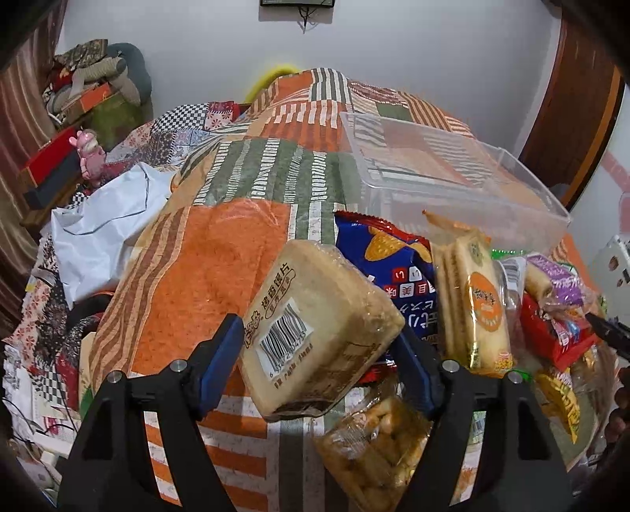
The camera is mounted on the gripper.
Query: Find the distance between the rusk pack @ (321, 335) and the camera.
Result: Around 82 millimetres
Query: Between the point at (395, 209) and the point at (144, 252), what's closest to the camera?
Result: The point at (395, 209)
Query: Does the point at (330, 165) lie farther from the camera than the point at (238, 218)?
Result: Yes
